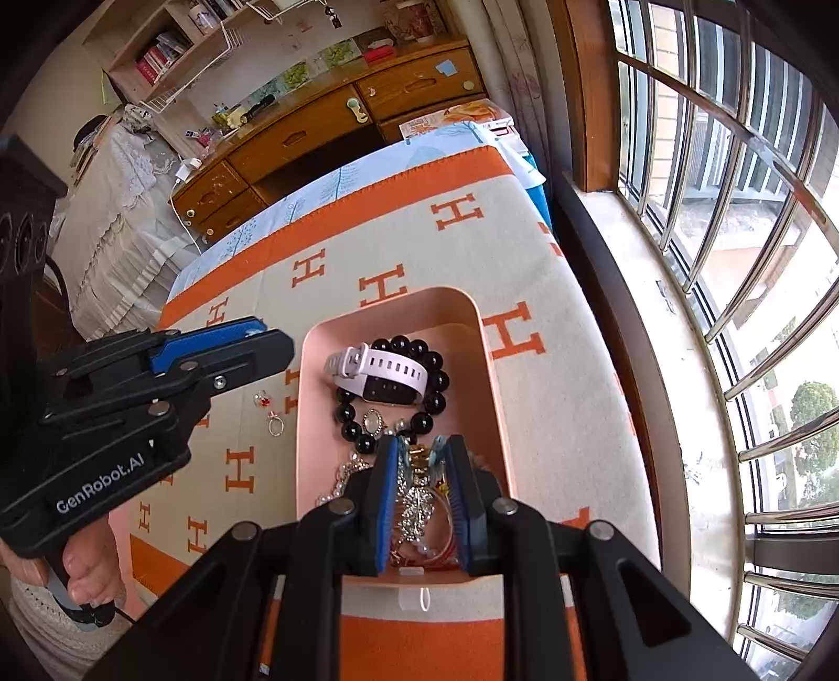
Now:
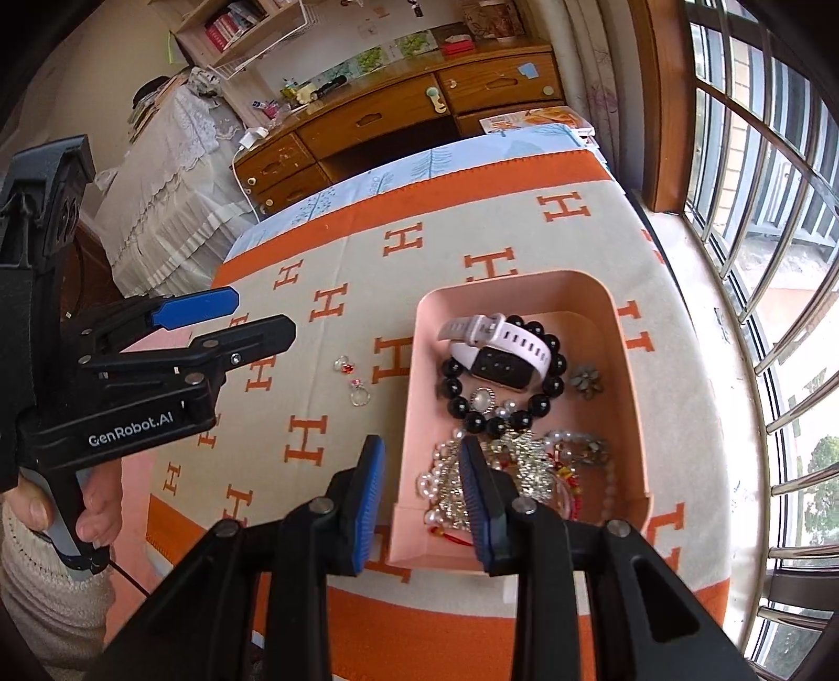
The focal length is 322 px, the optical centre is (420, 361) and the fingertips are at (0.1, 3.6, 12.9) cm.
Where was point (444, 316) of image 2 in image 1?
[330, 347]
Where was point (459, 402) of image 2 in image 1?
[351, 426]
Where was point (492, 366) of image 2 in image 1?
[380, 388]
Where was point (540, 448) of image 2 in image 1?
[423, 465]
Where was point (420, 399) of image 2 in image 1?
[311, 429]
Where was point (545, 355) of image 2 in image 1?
[421, 374]
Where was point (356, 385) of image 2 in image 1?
[272, 416]
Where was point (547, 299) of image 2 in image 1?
[423, 317]
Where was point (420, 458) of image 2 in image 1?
[319, 483]
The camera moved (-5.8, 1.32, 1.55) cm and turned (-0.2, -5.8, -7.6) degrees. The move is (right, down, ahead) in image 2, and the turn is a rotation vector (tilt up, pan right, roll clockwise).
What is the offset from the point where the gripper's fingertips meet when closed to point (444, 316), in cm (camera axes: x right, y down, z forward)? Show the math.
Match in image 1: (330, 347)
Lens distortion: small
With the camera's turn undone = (330, 347) rotated by (0.2, 5.8, 7.6) degrees = (367, 337)
Shift in x = 367 - 444 = -77 px
Pixels from centre = 367 - 420 = -53 px
Depth = (focal length × move right - pixels from centre × move ahead) / shift = (322 × (-5.8) - (-53) × 1.55) / (-77) = (-1867.6 - (-82.15)) / (-77) = -1785.45 / (-77) = 23.2 cm
Right of the camera = (x - centre x) × depth / focal length = (444 - 420) × 23.2 / 322 = 1.7 cm
Down from the camera = (y - centre y) × depth / focal length = (316 - 361) × 23.2 / 322 = -3.2 cm
From the fingertips = (right, down, depth) - fingertips = (1.7, -3.2, 23.2) - (0.1, 3.6, 12.9) = (1.6, -6.8, 10.3) cm
Would closing now pinch that exact spot? no
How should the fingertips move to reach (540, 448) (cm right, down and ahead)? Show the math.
Match in image 1: (423, 465)
Lens distortion: too large to triangulate
Depth ≈ 16.9 cm
Right of the camera ≈ 6.8 cm
Down from the camera ≈ 5.0 cm
From the fingertips = (right, down, depth) - fingertips = (6.8, 5.0, 16.9) - (0.1, 3.6, 12.9) = (6.7, 1.4, 4.0) cm
Would closing now pinch that exact spot? no
